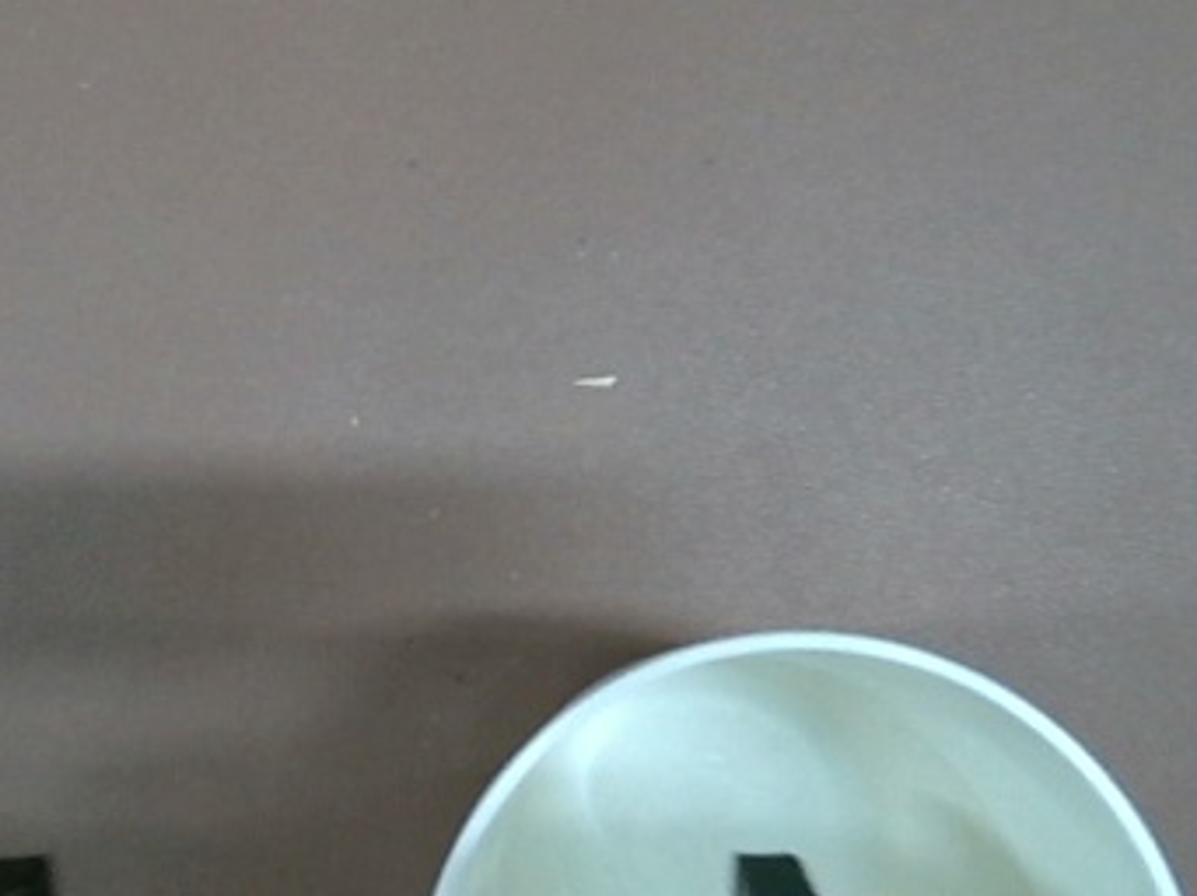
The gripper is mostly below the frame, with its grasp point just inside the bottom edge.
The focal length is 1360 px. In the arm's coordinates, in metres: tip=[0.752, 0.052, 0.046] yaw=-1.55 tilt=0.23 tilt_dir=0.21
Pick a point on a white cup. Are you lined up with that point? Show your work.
White cup: at (995, 883)
Spot straight below the gripper: (418, 813)
Gap right in the picture: about 0.082 m
Gap up in the picture: about -0.007 m
Picture right, in the arm's axes = (cos(yaw), sin(yaw)) = (cos(-1.55), sin(-1.55)) = (0.021, -1.000)
Picture up, in the arm's axes = (-sin(yaw), cos(yaw)) = (1.000, 0.021)
Move = gap right * picture right + gap up * picture up = 0.082 * (0.021, -1.000) + (-0.007) * (1.000, 0.021) = (-0.005, -0.082) m
Goal = tip + move = (0.752, 0.052) + (-0.005, -0.082) = (0.747, -0.030) m
Distance to move = sqrt((-0.005)^2 + (-0.082)^2) = 0.082 m
Lined up (within 0.02 m)? 0.082 >= 0.02, so no
